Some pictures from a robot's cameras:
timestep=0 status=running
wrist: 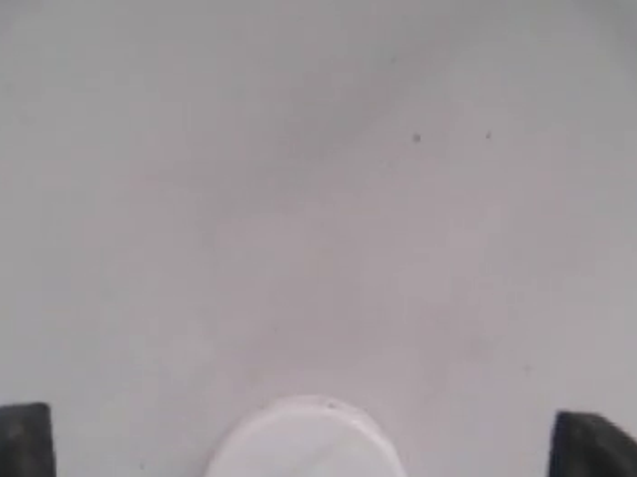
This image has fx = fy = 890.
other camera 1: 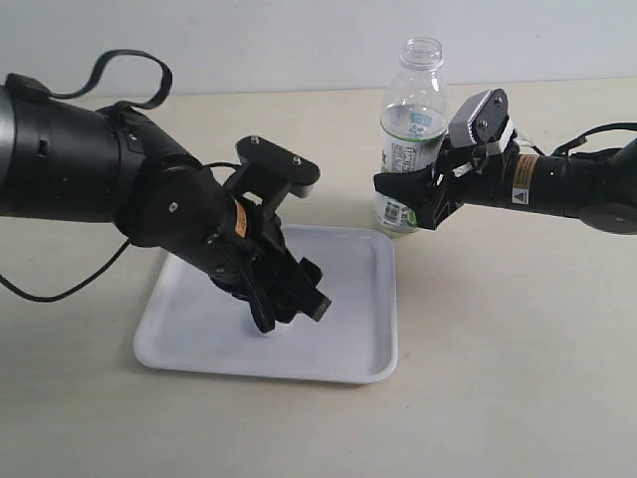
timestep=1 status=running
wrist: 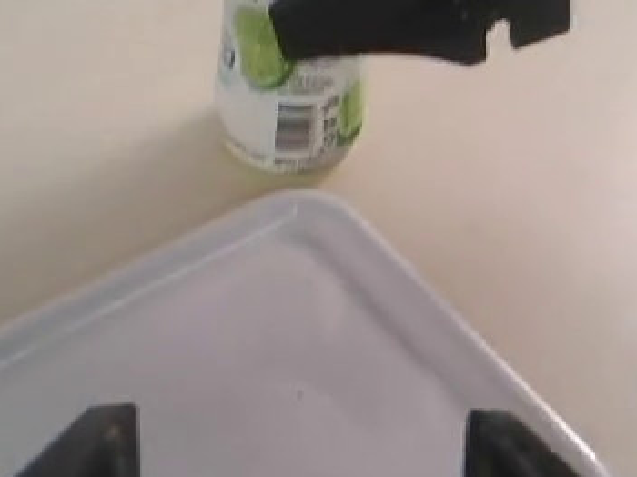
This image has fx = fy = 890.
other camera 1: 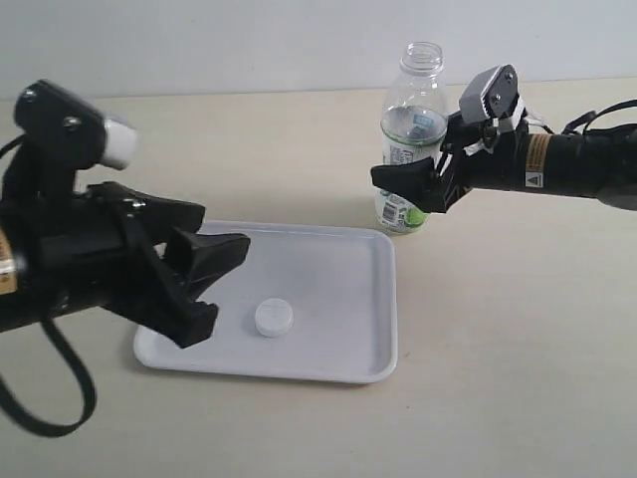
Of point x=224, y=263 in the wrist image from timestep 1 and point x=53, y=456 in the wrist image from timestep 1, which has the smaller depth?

Point x=53, y=456 in the wrist image from timestep 1

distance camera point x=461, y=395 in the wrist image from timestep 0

17.1 centimetres

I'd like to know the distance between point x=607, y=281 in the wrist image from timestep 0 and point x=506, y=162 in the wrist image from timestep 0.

2.9 centimetres

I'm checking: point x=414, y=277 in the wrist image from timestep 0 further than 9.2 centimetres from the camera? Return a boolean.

True

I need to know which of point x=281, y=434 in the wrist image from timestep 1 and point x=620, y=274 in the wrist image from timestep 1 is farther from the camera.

Point x=620, y=274 in the wrist image from timestep 1

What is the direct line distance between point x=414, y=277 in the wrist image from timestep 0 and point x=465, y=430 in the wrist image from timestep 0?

3.0 centimetres

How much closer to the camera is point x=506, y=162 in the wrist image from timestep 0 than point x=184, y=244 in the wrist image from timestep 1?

17.5 centimetres

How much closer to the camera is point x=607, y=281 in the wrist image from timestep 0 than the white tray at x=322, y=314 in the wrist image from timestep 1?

16.5 centimetres

